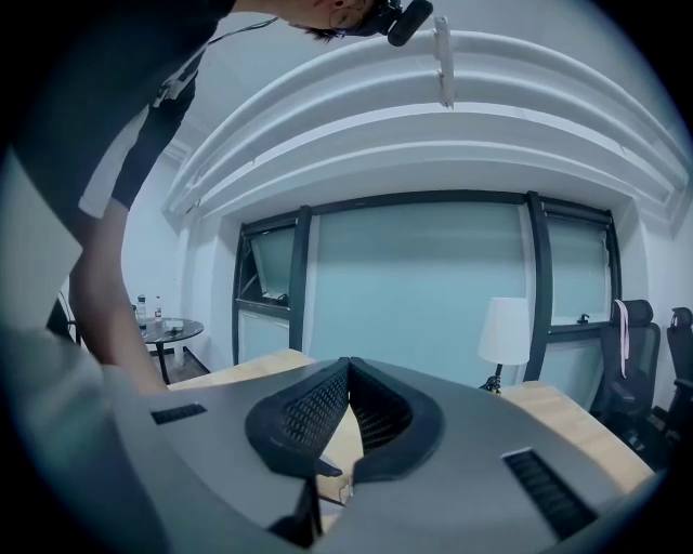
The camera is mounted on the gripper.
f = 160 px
When you look at this photo, can you tell me which of the two, point (211,291) or point (351,198), is positioned farther away from the camera that took it?
point (211,291)
depth of point (207,325)
In meters, please. Round it. Just the number.
1.34
If I'm looking through this camera, how far away is point (252,154), in meters? Round it. Just the number.
0.84
Please compute the straight-line distance between point (351,198) and point (392,294). In meters, please. Round it. Just the number.
0.74
